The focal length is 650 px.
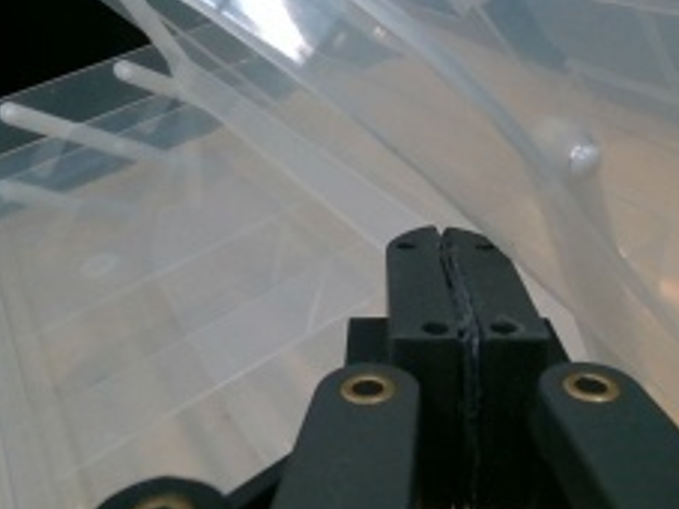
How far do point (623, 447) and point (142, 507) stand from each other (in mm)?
43

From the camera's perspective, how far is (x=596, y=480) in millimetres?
55

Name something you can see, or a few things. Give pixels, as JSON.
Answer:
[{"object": "lid", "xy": [474, 40]}]

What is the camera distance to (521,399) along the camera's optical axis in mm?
76

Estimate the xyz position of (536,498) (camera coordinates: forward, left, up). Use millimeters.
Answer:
(74, -23, -28)

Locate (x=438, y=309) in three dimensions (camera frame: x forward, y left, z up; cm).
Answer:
(8.2, -1.3, -0.7)

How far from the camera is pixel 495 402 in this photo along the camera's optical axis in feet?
0.25

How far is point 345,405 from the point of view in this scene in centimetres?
6.4

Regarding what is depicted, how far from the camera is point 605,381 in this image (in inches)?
2.68

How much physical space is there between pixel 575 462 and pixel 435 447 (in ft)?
0.07

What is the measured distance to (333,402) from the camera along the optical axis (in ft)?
0.21

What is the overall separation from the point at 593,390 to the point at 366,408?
25 millimetres

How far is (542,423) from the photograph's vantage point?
0.222 ft

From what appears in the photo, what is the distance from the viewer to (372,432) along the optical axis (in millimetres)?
60
